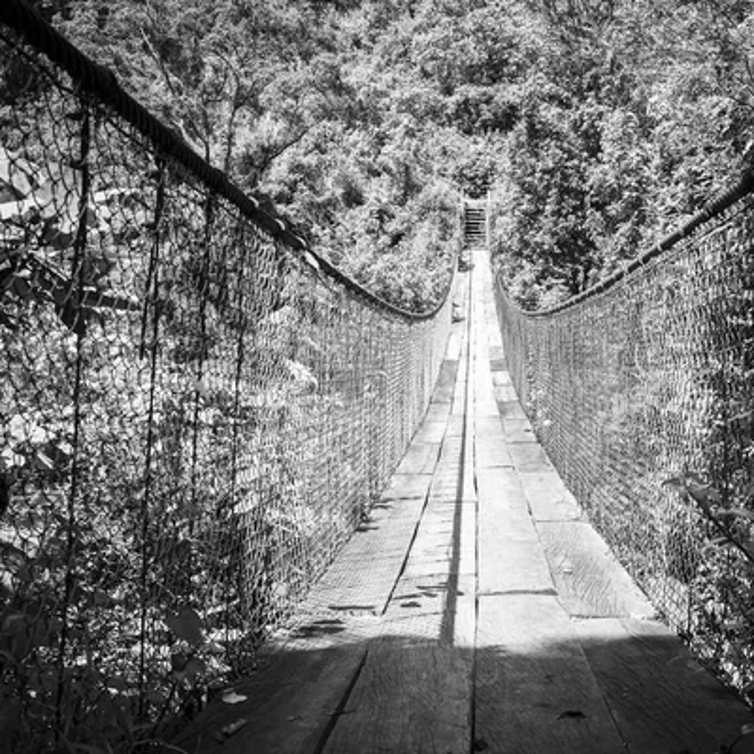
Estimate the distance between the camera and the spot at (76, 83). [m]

approximately 2.25 meters

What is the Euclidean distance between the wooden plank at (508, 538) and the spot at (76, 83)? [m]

approximately 2.68 meters

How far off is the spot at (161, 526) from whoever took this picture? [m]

approximately 2.71 meters

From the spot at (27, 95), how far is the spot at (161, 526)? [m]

approximately 0.85 meters

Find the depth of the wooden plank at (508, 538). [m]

approximately 4.64 meters

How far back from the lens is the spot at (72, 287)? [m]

approximately 2.31 meters

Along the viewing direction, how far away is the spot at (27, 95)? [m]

approximately 2.31 meters

